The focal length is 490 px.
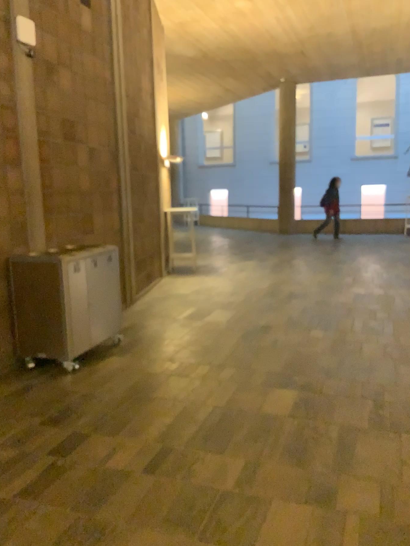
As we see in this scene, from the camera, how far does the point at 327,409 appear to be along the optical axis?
341 centimetres

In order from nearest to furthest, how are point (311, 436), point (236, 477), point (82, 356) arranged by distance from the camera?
1. point (236, 477)
2. point (311, 436)
3. point (82, 356)

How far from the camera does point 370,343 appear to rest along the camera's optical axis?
15.5 feet

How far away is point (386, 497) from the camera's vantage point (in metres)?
2.47

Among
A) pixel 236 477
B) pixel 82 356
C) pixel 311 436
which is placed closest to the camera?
pixel 236 477

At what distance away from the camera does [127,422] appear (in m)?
3.28

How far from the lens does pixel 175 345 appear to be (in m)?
4.79

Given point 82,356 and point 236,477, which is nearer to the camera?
point 236,477

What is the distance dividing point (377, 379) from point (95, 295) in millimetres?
2604

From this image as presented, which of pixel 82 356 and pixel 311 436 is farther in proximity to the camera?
pixel 82 356

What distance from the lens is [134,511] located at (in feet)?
7.83

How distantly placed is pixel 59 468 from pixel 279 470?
4.02 ft

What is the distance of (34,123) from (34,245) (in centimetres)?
113

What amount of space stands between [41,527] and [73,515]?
148 mm

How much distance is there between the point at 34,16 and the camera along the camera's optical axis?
4.39m

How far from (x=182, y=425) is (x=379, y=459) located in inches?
47.7

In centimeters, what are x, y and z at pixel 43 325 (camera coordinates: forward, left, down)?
(430, 142, 46)

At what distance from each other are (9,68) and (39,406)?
9.39 ft

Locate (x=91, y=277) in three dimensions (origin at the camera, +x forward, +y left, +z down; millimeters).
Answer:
(4596, 1068, 43)

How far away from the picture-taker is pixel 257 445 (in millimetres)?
2957

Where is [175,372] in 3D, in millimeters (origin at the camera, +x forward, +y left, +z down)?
(4127, 248, 837)

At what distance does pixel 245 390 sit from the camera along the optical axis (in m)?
3.74
